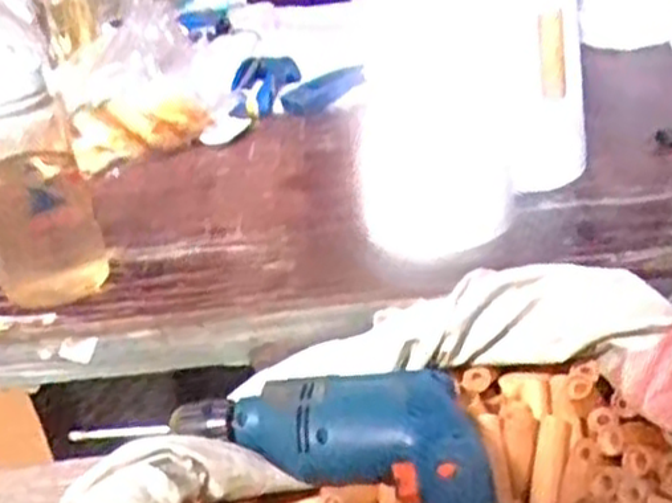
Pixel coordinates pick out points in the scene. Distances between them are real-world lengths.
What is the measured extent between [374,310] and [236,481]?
0.701 ft

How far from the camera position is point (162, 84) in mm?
1081

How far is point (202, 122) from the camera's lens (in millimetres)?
1099

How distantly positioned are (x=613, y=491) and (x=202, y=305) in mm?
362

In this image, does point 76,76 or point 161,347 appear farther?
point 76,76

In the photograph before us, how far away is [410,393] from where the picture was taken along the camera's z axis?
2.065 feet

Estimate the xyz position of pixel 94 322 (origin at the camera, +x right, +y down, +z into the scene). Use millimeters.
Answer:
(-196, 58, 768)

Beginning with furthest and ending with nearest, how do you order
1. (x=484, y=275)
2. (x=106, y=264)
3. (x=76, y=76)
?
(x=76, y=76)
(x=106, y=264)
(x=484, y=275)

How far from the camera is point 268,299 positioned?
2.634ft

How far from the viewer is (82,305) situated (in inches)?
30.67

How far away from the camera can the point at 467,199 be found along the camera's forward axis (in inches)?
44.09

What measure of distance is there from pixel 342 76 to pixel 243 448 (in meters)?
0.696

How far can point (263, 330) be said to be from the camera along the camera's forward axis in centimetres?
78.3

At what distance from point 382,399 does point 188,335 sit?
21.6cm

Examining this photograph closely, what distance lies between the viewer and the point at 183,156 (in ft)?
3.477

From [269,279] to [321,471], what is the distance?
22.8cm

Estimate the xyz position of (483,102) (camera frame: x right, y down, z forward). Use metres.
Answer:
(0.158, -0.160, 1.009)

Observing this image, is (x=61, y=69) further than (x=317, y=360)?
Yes

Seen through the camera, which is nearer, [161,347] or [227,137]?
[161,347]

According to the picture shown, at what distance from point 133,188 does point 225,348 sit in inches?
12.78

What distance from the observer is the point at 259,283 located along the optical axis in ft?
2.662

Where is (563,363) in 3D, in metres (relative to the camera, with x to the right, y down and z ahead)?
(0.172, 0.085, 0.708)

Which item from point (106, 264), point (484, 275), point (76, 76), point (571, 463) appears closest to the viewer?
point (571, 463)
